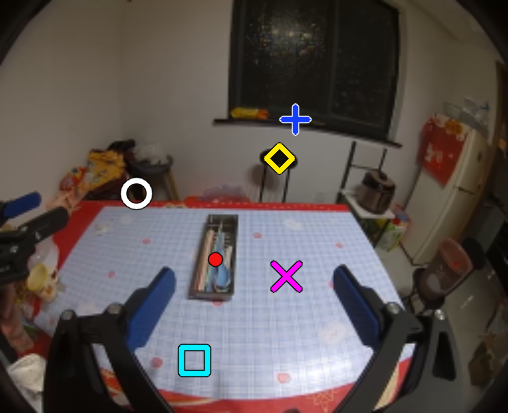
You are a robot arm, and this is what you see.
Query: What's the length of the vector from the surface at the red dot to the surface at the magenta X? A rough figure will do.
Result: The Euclidean distance from the surface at the red dot to the surface at the magenta X measures 0.20 m.
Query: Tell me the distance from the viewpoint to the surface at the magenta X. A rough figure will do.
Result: In this image, the depth of the surface at the magenta X is roughly 0.49 m.
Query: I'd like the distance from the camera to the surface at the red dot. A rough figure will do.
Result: Seen from the camera, the surface at the red dot lies at a depth of 0.52 m.
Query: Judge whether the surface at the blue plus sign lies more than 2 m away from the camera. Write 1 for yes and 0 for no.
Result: 0
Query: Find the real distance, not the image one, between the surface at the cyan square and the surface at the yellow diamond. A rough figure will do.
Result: Measured point to point, the surface at the cyan square and the surface at the yellow diamond are 1.16 m apart.
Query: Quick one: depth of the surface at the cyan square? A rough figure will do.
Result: The distance from the camera to the surface at the cyan square is 0.30 m.
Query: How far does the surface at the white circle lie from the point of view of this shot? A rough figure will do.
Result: The surface at the white circle lies at roughly 1.15 m from the camera.
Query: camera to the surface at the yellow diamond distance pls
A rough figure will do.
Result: The surface at the yellow diamond lies at roughly 1.22 m from the camera.
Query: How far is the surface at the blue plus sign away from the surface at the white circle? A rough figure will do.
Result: distance from the surface at the blue plus sign to the surface at the white circle is roughly 1.24 m
